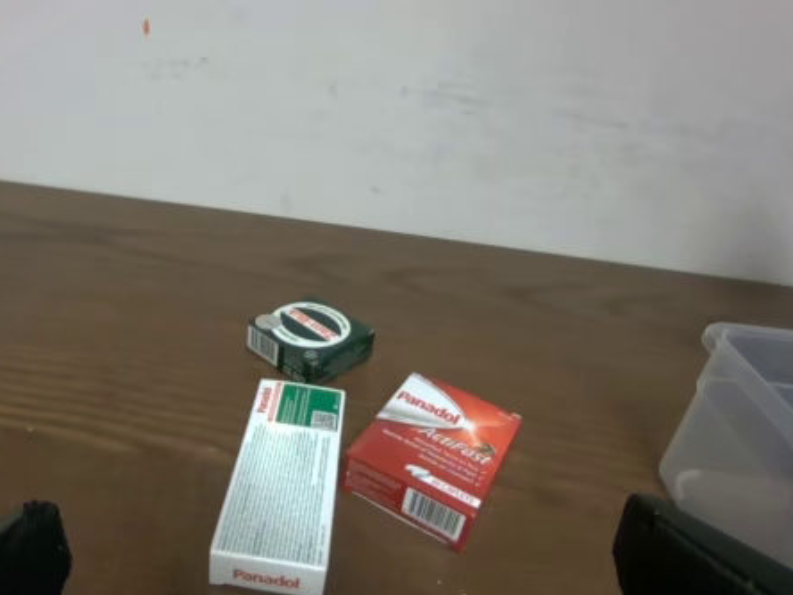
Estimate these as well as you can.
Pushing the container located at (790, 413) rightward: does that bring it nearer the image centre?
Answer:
no
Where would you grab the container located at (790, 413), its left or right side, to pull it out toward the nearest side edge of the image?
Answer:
right
